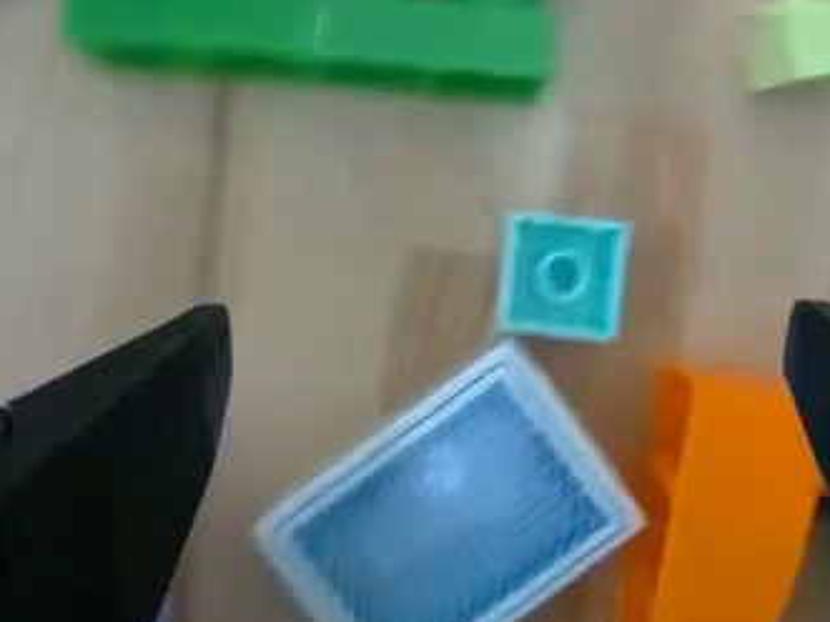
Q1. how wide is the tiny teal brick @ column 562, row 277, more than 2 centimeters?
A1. Yes

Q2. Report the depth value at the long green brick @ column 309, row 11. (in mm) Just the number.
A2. 207

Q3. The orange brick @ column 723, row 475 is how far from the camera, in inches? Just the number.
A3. 8.3

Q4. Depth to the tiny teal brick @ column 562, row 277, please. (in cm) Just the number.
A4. 22.1

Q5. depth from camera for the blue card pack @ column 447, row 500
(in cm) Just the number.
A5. 22.4

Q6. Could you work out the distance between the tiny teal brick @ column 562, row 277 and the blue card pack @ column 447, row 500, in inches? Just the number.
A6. 2.7

